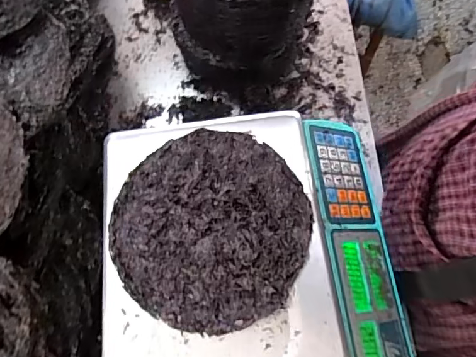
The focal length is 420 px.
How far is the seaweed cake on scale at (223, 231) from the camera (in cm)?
43.7
